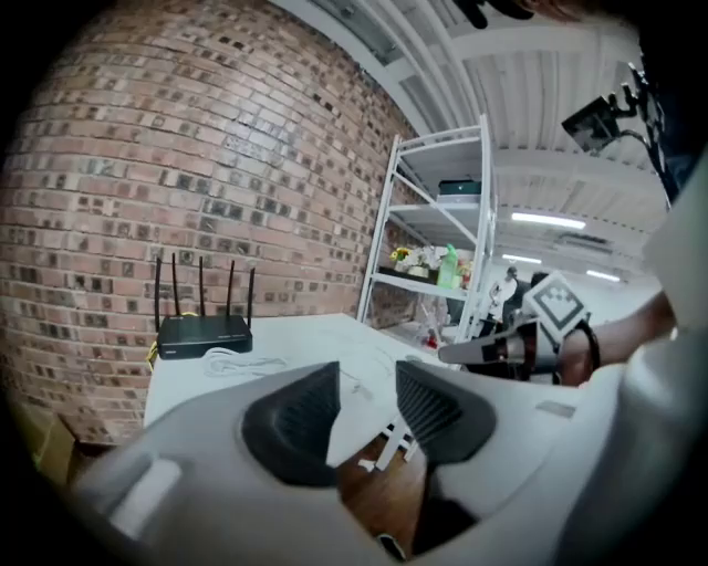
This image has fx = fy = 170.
Q: point (x=443, y=303) vs point (x=402, y=389), which is further away
A) point (x=402, y=389)
B) point (x=443, y=303)
A: B
Q: At what distance from the camera does point (x=212, y=245) appear?
A) 447 millimeters
B) 223 millimeters
A: A
Q: Estimate the true distance between point (x=443, y=303) and point (x=402, y=389).
A) 10756 millimeters
B) 6506 millimeters
C) 2380 millimeters
D) 3935 millimeters
A: C
Q: Could you estimate how far point (x=436, y=349) is from the camera?
A) 1413 millimeters
B) 962 millimeters
A: B
Q: Checking: how far is point (x=436, y=349) from point (x=212, y=245)?
A) 1241 millimeters
B) 1772 millimeters
A: A
